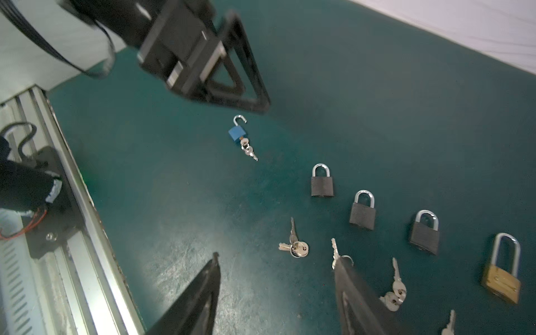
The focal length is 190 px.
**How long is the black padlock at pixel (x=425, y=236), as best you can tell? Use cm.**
5.2 cm

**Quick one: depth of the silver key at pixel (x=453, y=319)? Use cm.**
21.1 cm

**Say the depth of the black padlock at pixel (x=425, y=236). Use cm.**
24.1 cm

